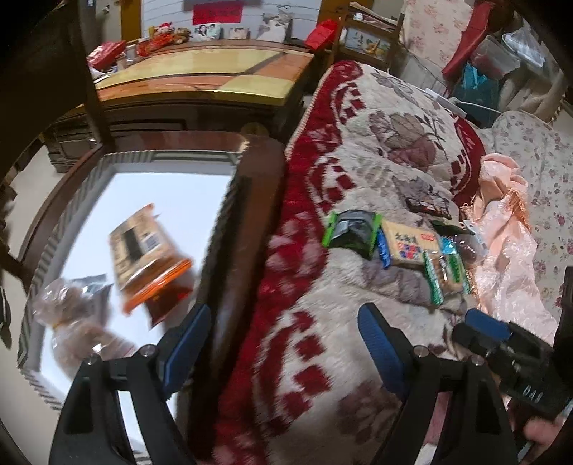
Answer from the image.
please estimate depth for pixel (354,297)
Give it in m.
around 0.215 metres
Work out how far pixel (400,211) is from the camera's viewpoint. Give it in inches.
around 11.6 inches
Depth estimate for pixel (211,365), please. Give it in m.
around 0.159 metres
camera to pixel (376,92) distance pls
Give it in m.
around 0.376 metres
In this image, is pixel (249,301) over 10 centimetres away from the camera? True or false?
true
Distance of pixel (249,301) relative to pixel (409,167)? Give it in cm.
around 42.4 centimetres
